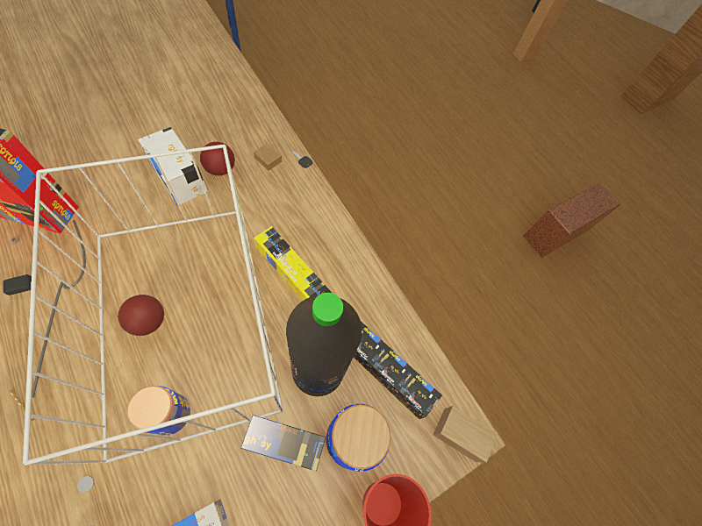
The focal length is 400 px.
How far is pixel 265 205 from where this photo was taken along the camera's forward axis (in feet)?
2.614

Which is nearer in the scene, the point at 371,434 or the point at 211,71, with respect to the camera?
the point at 371,434

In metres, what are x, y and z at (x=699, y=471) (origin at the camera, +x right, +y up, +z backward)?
(1.204, -0.719, -1.366)

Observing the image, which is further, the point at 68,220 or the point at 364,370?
the point at 68,220

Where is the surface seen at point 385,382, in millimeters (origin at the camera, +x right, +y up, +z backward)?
(56, -194, -642)

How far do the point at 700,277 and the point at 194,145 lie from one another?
2081mm

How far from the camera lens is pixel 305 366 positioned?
17.93 inches

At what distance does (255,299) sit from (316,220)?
0.317 m

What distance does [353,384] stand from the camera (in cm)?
66.1

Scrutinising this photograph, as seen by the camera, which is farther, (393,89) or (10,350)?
(393,89)

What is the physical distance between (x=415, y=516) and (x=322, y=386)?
8.36 inches

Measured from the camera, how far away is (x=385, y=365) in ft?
2.101

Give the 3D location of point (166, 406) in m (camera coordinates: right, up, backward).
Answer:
(-0.247, -0.192, -0.530)

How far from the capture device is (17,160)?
0.599 meters

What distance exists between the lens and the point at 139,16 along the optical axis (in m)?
1.004

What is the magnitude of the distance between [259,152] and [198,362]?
439 mm

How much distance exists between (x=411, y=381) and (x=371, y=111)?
5.321 feet

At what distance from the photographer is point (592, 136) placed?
6.710 ft

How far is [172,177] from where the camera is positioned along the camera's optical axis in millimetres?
713

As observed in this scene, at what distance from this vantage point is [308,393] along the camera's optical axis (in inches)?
24.75

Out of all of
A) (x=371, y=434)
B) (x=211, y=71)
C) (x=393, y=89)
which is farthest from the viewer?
(x=393, y=89)

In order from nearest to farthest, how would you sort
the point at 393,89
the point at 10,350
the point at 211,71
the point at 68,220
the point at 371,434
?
the point at 371,434 < the point at 10,350 < the point at 68,220 < the point at 211,71 < the point at 393,89

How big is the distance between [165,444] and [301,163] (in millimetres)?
576
